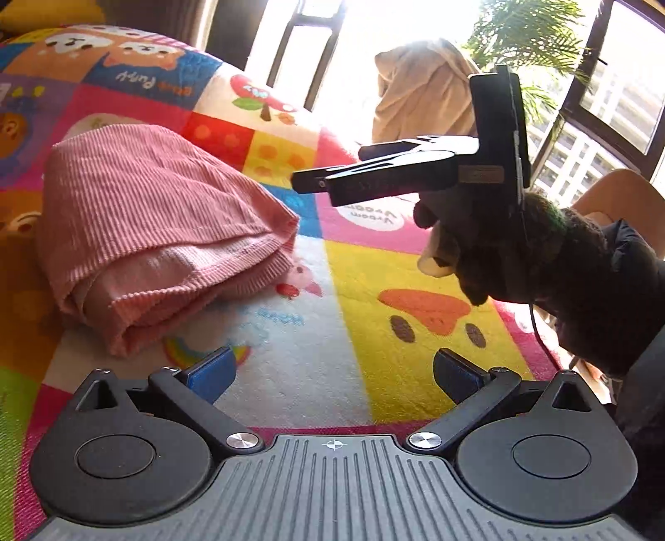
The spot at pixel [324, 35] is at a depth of 222 cm.
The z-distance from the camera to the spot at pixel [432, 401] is 19 cm.
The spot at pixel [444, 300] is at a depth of 30 cm.
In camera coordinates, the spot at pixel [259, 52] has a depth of 274 cm.
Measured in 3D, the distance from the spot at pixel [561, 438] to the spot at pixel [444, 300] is 26 cm.
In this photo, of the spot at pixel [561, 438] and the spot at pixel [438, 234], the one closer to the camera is the spot at pixel [561, 438].
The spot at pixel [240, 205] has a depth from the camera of 23 cm.
